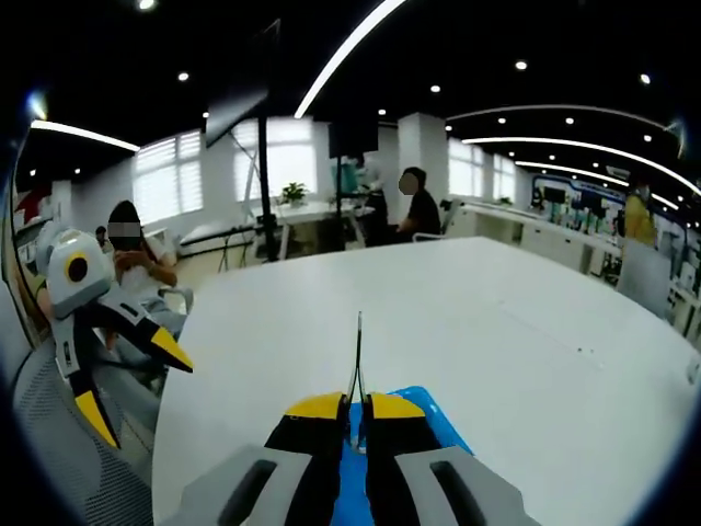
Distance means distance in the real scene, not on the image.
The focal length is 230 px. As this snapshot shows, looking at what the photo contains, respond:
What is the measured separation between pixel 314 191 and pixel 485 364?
14.034 feet

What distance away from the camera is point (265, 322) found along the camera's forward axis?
1.194 feet

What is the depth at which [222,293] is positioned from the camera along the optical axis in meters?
0.474

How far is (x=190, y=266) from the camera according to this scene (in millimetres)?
3050

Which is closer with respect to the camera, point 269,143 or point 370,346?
point 370,346

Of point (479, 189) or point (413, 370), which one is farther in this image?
point (479, 189)

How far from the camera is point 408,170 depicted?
186.5 cm

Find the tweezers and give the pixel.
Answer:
(358,345)

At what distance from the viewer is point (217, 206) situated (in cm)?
347.1

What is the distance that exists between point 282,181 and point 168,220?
7.600 ft

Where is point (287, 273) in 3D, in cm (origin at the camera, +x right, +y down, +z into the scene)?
(-17.0, -1.9, 57.5)

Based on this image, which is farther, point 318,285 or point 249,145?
point 249,145

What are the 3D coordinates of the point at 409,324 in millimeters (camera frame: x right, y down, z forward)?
(87, 69, 354)

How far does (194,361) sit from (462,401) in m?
0.354

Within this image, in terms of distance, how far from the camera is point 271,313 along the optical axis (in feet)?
1.282

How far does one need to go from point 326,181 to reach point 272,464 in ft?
14.675

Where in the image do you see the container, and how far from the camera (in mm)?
(440, 421), 141 mm

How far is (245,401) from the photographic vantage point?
0.696 feet

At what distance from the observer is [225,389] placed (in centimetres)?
22.4
